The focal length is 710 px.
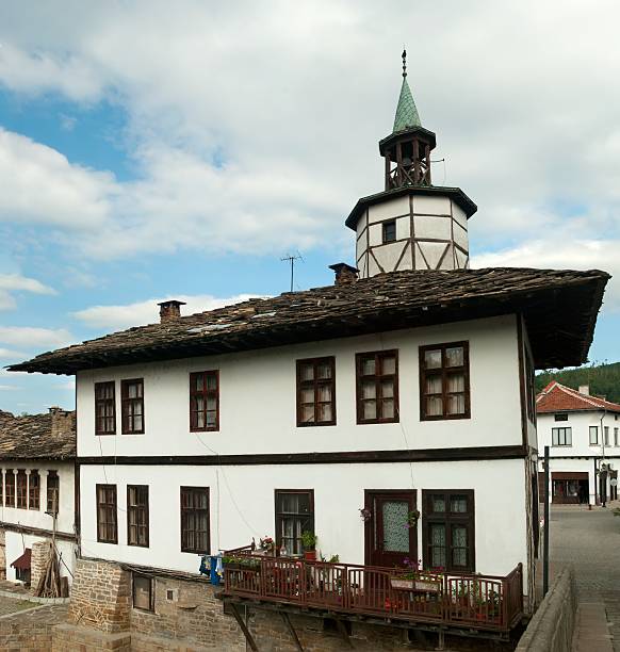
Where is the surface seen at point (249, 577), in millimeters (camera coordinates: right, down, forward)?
(-1333, 5579, 15781)

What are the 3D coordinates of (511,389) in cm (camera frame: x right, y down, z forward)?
(402, 126, 1420)

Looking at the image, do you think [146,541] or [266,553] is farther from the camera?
[146,541]

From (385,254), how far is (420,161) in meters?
3.53

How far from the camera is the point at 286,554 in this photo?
1667cm

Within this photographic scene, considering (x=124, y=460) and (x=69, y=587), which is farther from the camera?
(x=69, y=587)

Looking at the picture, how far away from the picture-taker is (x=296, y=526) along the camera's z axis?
16.8 metres

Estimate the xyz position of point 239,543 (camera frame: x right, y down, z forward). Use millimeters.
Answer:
(-1750, 5383, 17609)

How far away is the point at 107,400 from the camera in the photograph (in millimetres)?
21344

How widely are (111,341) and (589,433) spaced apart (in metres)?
41.8

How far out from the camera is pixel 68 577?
24766 millimetres

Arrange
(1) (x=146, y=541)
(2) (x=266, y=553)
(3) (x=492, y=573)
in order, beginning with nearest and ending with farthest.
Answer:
(3) (x=492, y=573) → (2) (x=266, y=553) → (1) (x=146, y=541)

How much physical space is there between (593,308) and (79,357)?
13.7 meters

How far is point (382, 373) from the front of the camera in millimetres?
15812

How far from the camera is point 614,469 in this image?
54781mm

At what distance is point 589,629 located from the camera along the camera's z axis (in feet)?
47.9

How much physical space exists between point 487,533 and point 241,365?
7387 millimetres

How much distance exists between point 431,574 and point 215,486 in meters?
6.94

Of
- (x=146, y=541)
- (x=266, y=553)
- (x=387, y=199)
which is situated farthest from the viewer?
(x=387, y=199)

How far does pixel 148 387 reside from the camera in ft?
66.1

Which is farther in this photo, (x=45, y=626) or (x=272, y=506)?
(x=45, y=626)

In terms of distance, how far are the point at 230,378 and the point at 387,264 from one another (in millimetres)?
7295

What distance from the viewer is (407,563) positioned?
1448 cm
